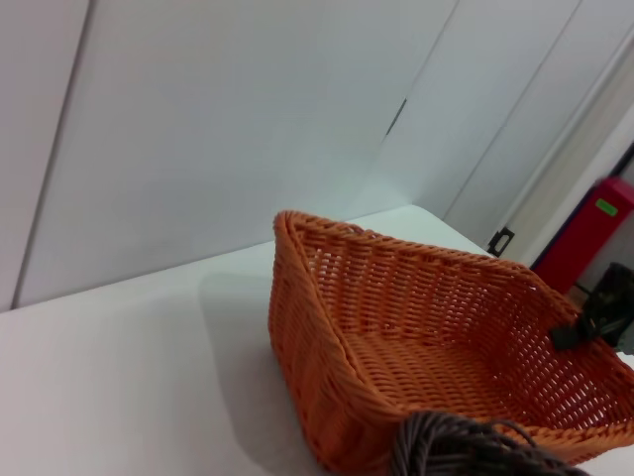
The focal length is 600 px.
distance the surface at (159, 224) to the surface at (565, 73) (m) = 0.86
depth margin the surface at (613, 127) over the surface at (159, 224) (m) = 1.86
the surface at (29, 56) to the surface at (160, 109) dist (m) = 0.10
